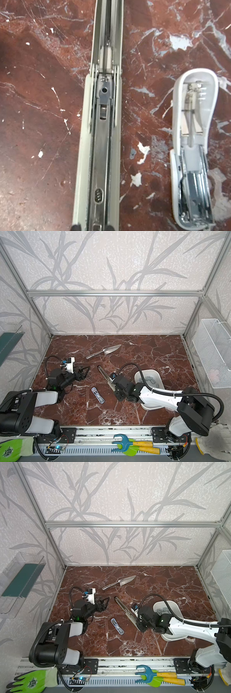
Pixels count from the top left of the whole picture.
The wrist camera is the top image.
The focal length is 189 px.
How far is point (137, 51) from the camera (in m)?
0.175
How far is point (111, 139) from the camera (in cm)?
13.6
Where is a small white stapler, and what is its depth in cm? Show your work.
Location: (193, 154)
Edges: (190, 230), (196, 68)
Span in the image = √((196 − 190)² + (230 − 68)²) = 162 px
True span ≈ 11.3 cm
Distance from the camera = focal length × true span / span in the image = 189 × 11.3 / 162 = 13.2 cm
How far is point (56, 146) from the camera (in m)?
0.162
